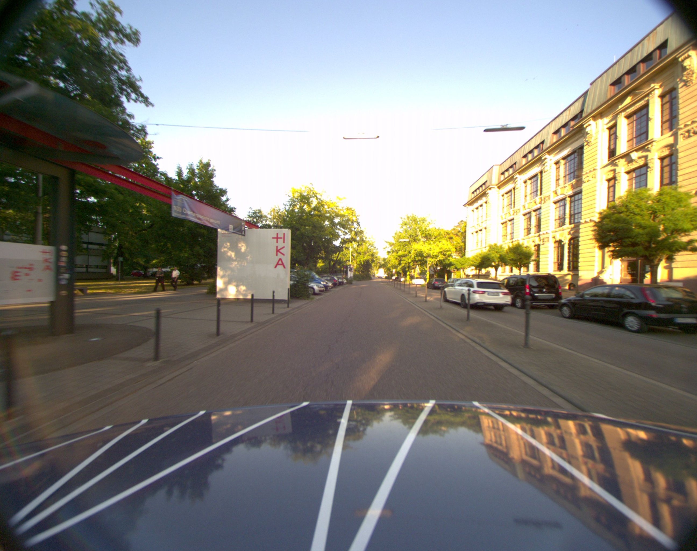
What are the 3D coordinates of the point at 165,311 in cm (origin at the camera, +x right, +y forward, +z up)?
(-749, 994, -133)

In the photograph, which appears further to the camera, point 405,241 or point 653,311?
point 405,241

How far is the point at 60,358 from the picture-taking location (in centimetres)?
463

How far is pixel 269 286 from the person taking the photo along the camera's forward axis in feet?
43.2

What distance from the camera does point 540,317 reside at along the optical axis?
33.8 ft

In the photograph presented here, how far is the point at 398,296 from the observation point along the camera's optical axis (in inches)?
697

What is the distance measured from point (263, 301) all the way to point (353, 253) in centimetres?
6141

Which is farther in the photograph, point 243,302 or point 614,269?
point 614,269

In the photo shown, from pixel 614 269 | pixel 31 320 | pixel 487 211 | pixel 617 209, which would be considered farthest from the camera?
pixel 487 211

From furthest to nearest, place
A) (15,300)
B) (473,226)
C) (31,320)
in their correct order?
(473,226), (31,320), (15,300)

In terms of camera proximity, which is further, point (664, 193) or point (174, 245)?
point (174, 245)

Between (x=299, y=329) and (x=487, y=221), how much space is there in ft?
145

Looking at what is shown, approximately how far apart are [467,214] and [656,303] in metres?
48.4

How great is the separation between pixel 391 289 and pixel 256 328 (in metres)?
18.8

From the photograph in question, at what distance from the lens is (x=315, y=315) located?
10307 mm

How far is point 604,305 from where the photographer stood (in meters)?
8.17

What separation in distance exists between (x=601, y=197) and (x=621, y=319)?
21681 millimetres

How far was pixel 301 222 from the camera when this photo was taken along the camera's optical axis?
87.3 feet

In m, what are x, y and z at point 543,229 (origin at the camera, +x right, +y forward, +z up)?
(23.34, 29.50, 5.84)

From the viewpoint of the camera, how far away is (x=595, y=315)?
27.8 feet

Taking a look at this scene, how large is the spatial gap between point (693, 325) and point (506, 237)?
38.2 metres

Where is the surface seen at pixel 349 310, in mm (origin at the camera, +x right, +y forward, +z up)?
(6, 11127, -1477)

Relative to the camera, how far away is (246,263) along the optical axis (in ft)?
43.5
